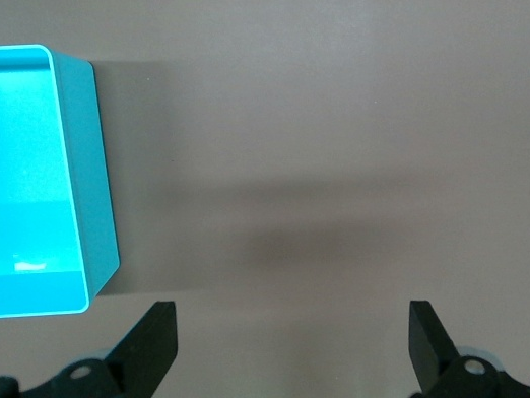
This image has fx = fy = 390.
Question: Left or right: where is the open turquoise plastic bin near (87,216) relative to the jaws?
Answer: left

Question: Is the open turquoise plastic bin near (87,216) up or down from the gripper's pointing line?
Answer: down

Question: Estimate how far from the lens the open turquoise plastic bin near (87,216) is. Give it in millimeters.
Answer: 488 millimetres

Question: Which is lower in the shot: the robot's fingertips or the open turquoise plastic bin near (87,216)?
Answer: the robot's fingertips

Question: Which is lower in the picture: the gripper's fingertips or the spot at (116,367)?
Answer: the spot at (116,367)

